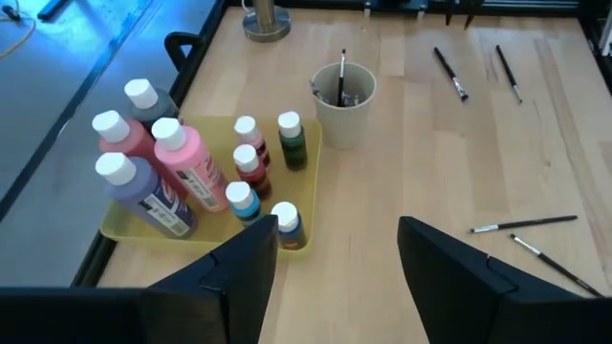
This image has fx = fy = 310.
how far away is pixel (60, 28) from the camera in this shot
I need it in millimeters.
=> Approx. 2155 mm
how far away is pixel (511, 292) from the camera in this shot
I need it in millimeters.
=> Approx. 58 mm
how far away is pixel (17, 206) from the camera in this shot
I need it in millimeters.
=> Approx. 1437 mm
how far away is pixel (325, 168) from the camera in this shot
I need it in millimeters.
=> Approx. 462 mm
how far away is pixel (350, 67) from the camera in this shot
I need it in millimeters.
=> Approx. 416 mm
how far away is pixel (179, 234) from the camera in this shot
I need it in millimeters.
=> Approx. 399 mm
